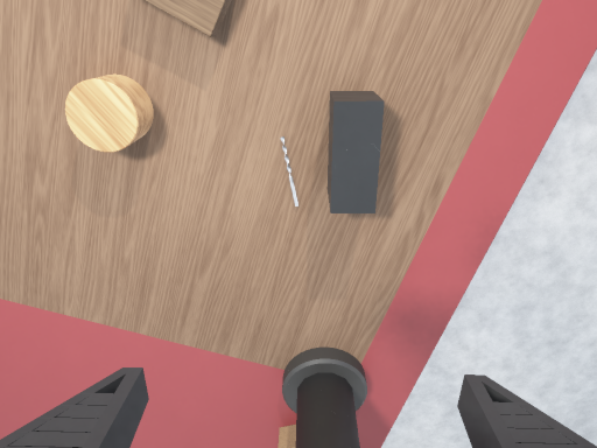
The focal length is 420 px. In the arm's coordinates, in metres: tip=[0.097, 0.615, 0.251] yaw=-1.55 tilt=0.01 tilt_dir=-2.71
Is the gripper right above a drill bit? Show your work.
Drill bit: pixel (289, 170)
Spot straight below the gripper: (305, 128)
Gap right in the image ≈ -0.014 m
Gap up in the image ≈ -0.036 m
Image right, in the arm's axes = (cos(yaw), sin(yaw)) = (cos(-1.55), sin(-1.55)) = (0.021, -1.000)
Image up, in the arm's axes = (-sin(yaw), cos(yaw)) = (1.000, 0.021)
Move = gap right * image right + gap up * image up = -0.014 * (0.021, -1.000) + (-0.036) * (1.000, 0.021) = (-0.036, 0.013) m
New position = tip + move = (0.097, 0.615) + (-0.036, 0.013) = (0.061, 0.628) m
Length of the move = sqrt((-0.036)^2 + 0.013^2) = 0.038 m
Lined up (within 0.02 m)? 0.038 >= 0.02, so no
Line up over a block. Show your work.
Block: pixel (353, 151)
Spot straight below the gripper: (305, 128)
Gap right in the image ≈ 0.034 m
Gap up in the image ≈ -0.005 m
Image right, in the arm's axes = (cos(yaw), sin(yaw)) = (cos(-1.55), sin(-1.55)) = (0.021, -1.000)
Image up, in the arm's axes = (-sin(yaw), cos(yaw)) = (1.000, 0.021)
Move = gap right * image right + gap up * image up = 0.034 * (0.021, -1.000) + (-0.005) * (1.000, 0.021) = (-0.004, -0.034) m
New position = tip + move = (0.097, 0.615) + (-0.004, -0.034) = (0.093, 0.581) m
Length of the move = sqrt((-0.004)^2 + (-0.034)^2) = 0.034 m
Lined up before the move (within 0.02 m)? 0.034 >= 0.02, so no
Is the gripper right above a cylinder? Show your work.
Cylinder: pixel (109, 112)
Spot straight below the gripper: (305, 128)
Gap right in the image ≈ -0.144 m
Gap up in the image ≈ 0.018 m
Image right, in the arm's axes = (cos(yaw), sin(yaw)) = (cos(-1.55), sin(-1.55)) = (0.021, -1.000)
Image up, in the arm's axes = (-sin(yaw), cos(yaw)) = (1.000, 0.021)
Move = gap right * image right + gap up * image up = -0.144 * (0.021, -1.000) + 0.018 * (1.000, 0.021) = (0.015, 0.144) m
New position = tip + move = (0.097, 0.615) + (0.015, 0.144) = (0.112, 0.759) m
Length of the move = sqrt(0.015^2 + 0.144^2) = 0.145 m
Lined up (within 0.02 m)? 0.145 >= 0.02, so no
